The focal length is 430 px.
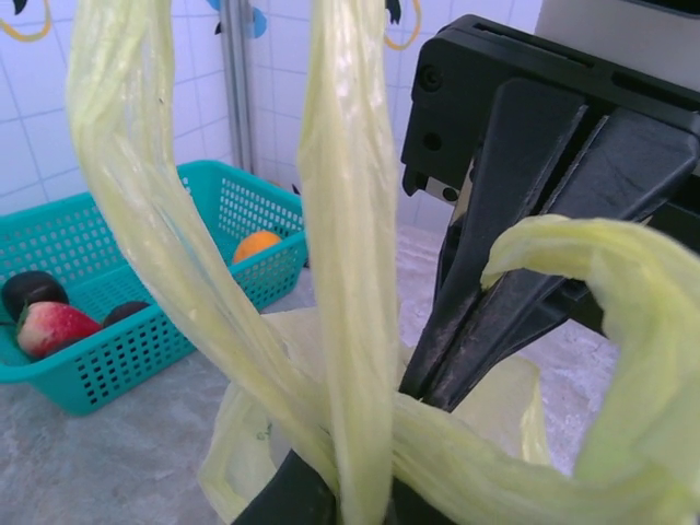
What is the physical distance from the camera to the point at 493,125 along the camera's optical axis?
101 mm

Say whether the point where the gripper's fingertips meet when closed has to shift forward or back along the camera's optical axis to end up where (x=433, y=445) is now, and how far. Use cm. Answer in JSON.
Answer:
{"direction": "back", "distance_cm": 2.7}

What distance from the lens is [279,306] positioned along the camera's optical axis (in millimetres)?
531

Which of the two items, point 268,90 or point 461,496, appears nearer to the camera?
point 461,496

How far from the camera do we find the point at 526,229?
81mm

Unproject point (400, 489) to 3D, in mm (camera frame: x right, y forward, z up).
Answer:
(8, 65, -34)

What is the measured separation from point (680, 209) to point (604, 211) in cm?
4.6

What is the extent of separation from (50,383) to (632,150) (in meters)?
0.400

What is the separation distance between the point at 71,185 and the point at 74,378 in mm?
326

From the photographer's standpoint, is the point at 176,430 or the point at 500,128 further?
the point at 176,430

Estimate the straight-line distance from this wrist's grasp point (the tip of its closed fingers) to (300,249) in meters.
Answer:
0.412

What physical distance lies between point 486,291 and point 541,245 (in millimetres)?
14

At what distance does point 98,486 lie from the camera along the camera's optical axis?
0.343 m

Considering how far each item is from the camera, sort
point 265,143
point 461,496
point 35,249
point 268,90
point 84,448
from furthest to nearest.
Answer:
point 265,143 > point 268,90 > point 35,249 > point 84,448 > point 461,496

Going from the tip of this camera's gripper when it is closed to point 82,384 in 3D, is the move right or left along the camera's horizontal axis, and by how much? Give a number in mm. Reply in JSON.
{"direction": "left", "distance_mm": 226}

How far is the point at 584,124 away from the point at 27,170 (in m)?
0.603

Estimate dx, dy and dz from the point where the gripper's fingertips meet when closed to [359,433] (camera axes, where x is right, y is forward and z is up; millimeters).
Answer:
(0, -30, 7)

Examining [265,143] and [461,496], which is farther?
[265,143]

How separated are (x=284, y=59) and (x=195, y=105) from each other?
174 mm

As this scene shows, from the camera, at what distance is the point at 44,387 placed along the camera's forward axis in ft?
1.104

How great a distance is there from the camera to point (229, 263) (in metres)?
0.596

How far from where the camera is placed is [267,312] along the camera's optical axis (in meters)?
0.520

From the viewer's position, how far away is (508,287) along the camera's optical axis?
0.084 meters

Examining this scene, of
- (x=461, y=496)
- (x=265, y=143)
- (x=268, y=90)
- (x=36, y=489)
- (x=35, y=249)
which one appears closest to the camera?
(x=461, y=496)

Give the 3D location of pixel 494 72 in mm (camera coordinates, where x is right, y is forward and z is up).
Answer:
(39, 113, 51)

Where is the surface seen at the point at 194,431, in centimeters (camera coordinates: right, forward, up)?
(-14.0, 38.7, -15.1)

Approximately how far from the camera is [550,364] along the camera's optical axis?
47.7 centimetres
